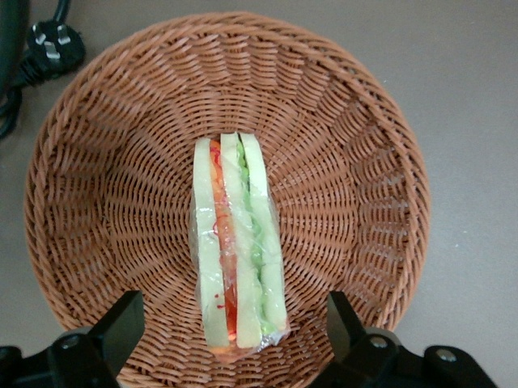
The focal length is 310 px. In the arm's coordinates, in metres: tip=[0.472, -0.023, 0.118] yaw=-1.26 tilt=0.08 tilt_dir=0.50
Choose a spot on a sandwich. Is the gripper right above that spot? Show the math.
Sandwich: at (235, 252)
Going straight down, the gripper lands at: (238, 297)
Gap right in the picture ~ -0.003 m
Gap up in the picture ~ 0.020 m
Picture right, in the arm's axes = (cos(yaw), sin(yaw)) = (cos(-1.26), sin(-1.26)) = (0.306, -0.952)
Picture up, in the arm's axes = (-sin(yaw), cos(yaw)) = (0.952, 0.306)
Move = gap right * picture right + gap up * picture up = -0.003 * (0.306, -0.952) + 0.020 * (0.952, 0.306) = (0.018, 0.009) m
Target = tip + move = (0.472, -0.023) + (0.018, 0.009) = (0.490, -0.014) m
Distance to move = sqrt(0.018**2 + 0.009**2) = 0.02012 m
Lined up (within 0.02 m)? 0.02012 >= 0.02, so no
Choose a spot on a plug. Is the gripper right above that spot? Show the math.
Plug: at (54, 44)
Going straight down, the gripper lands at: (238, 297)
Gap right in the picture ~ -0.145 m
Gap up in the picture ~ 0.165 m
Picture right, in the arm's axes = (cos(yaw), sin(yaw)) = (cos(-1.26), sin(-1.26)) = (0.306, -0.952)
Picture up, in the arm's axes = (-sin(yaw), cos(yaw)) = (0.952, 0.306)
Move = gap right * picture right + gap up * picture up = -0.145 * (0.306, -0.952) + 0.165 * (0.952, 0.306) = (0.113, 0.189) m
Target = tip + move = (0.472, -0.023) + (0.113, 0.189) = (0.585, 0.166) m
Distance to move = sqrt(0.113**2 + 0.189**2) = 0.220 m
Lined up (within 0.02 m)? 0.220 >= 0.02, so no
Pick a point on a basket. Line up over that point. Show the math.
Basket: at (104, 162)
Going straight down, the gripper lands at: (238, 297)
Gap right in the picture ~ -0.118 m
Gap up in the picture ~ 0.076 m
Picture right, in the arm's axes = (cos(yaw), sin(yaw)) = (cos(-1.26), sin(-1.26)) = (0.306, -0.952)
Picture up, in the arm's axes = (-sin(yaw), cos(yaw)) = (0.952, 0.306)
Move = gap right * picture right + gap up * picture up = -0.118 * (0.306, -0.952) + 0.076 * (0.952, 0.306) = (0.036, 0.136) m
Target = tip + move = (0.472, -0.023) + (0.036, 0.136) = (0.508, 0.113) m
Distance to move = sqrt(0.036**2 + 0.136**2) = 0.141 m
Lined up before the move (within 0.02 m)? 0.141 >= 0.02, so no
